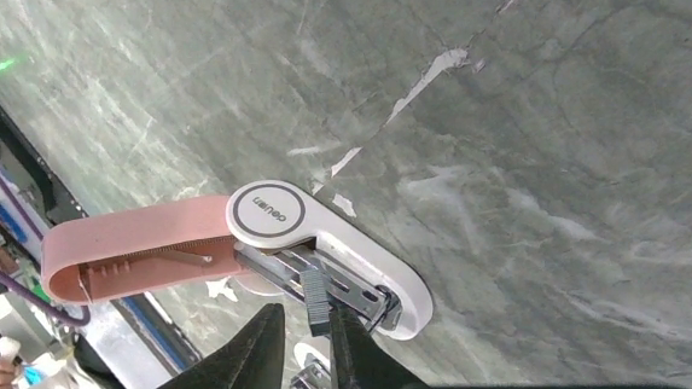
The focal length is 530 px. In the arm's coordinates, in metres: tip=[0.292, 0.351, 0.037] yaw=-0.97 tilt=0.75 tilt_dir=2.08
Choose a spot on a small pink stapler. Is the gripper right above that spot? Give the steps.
Small pink stapler: pixel (263, 232)
Spot straight below the gripper: (334, 292)
Error right in the picture ~ -0.021 m
Error up in the picture ~ 0.017 m
Picture right, in the arm's axes = (cos(yaw), sin(yaw)) = (cos(-0.97), sin(-0.97)) = (0.565, -0.825)
Picture up, in the arm's axes = (-sin(yaw), cos(yaw)) = (0.825, 0.565)
Move = error right * picture right + error up * picture up = -0.021 * (0.565, -0.825) + 0.017 * (0.825, 0.565) = (0.002, 0.027) m
New position = tip + move = (0.292, 0.351) + (0.002, 0.027) = (0.294, 0.378) m
Length of the move = sqrt(0.002**2 + 0.027**2) = 0.027 m
Lined up (within 0.02 m)? 0.027 >= 0.02, so no
